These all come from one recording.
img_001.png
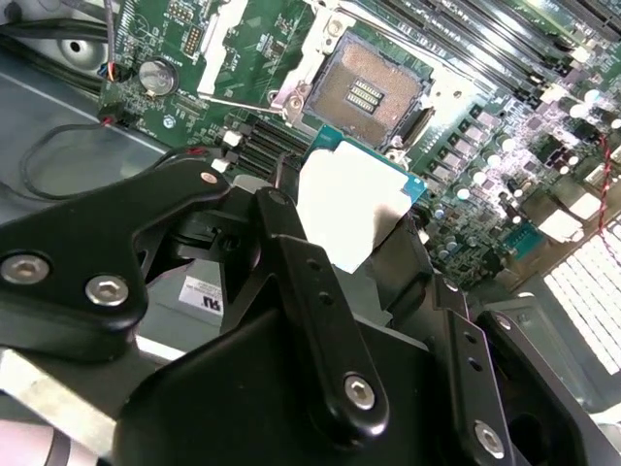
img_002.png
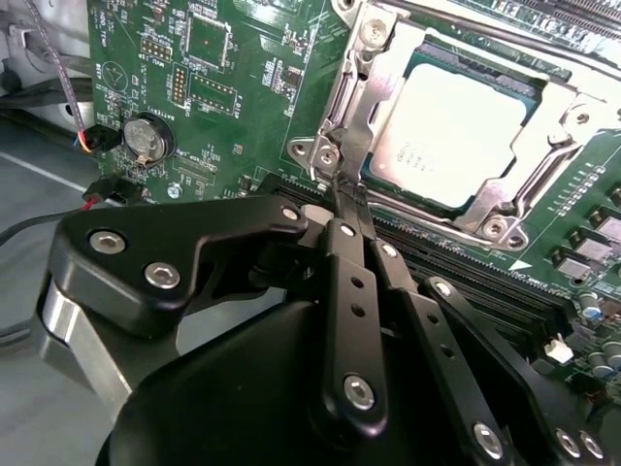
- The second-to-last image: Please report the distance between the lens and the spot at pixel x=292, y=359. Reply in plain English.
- Its depth is about 0.071m.
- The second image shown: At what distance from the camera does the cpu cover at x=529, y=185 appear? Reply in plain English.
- Depth: 0.134m.
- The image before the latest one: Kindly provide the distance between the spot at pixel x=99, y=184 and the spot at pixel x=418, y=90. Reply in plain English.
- Roughly 0.186m.
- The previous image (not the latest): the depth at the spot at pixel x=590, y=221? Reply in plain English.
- That's 0.241m.
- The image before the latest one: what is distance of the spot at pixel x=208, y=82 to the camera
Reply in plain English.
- Looks like 0.183m.
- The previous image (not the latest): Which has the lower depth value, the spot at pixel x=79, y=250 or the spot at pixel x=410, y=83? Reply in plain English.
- Closer: the spot at pixel x=79, y=250
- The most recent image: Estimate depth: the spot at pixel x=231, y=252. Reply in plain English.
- 0.100m or so.
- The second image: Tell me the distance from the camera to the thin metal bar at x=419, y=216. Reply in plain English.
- The thin metal bar at x=419, y=216 sits about 0.153m away.
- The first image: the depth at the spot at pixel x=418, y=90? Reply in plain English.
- Its depth is about 0.226m.
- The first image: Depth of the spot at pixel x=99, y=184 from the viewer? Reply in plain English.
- The camera is 0.200m from the spot at pixel x=99, y=184.
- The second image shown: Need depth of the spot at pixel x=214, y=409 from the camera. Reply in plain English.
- 0.059m, roughly.
